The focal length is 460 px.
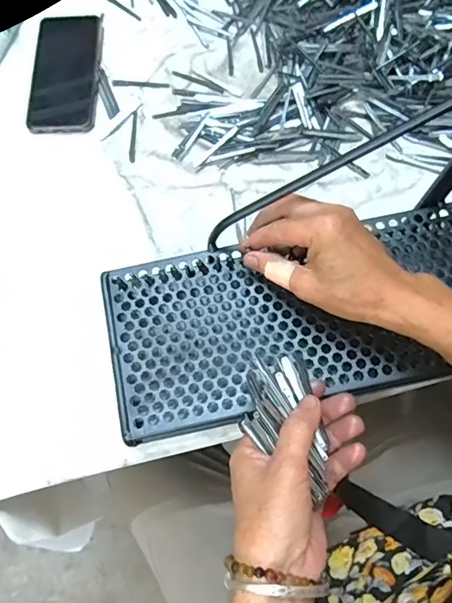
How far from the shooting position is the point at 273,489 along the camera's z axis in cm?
28.2

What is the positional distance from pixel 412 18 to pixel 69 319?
52.4 cm

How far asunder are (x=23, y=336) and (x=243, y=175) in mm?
284

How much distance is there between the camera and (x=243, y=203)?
1.632 feet

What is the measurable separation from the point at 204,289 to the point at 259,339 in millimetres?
64

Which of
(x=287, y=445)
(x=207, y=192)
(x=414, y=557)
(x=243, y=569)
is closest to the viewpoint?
(x=243, y=569)

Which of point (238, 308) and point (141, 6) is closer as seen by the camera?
point (238, 308)

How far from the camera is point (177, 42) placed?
0.577 m

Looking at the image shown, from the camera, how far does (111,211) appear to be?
1.625 feet

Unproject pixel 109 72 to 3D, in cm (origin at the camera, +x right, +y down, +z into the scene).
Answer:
(-14.1, -27.8, 56.3)

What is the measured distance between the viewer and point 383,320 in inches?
12.83

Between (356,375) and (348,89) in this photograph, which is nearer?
(356,375)

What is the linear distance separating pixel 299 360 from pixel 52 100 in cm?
42.7

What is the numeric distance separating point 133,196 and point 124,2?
29.3 centimetres

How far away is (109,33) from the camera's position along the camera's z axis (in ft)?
1.910

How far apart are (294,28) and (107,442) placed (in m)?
0.523

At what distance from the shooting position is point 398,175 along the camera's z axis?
0.504m

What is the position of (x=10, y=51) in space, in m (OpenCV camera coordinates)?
(-0.267, -0.310, 0.575)

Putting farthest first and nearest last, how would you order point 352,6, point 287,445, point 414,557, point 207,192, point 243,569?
1. point 352,6
2. point 207,192
3. point 414,557
4. point 287,445
5. point 243,569

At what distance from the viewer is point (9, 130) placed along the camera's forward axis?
53.3 centimetres

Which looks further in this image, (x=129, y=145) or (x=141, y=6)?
(x=141, y=6)

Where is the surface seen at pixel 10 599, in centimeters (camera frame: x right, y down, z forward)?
(-42.5, 58.6, 91.5)

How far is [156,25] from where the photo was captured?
588 mm
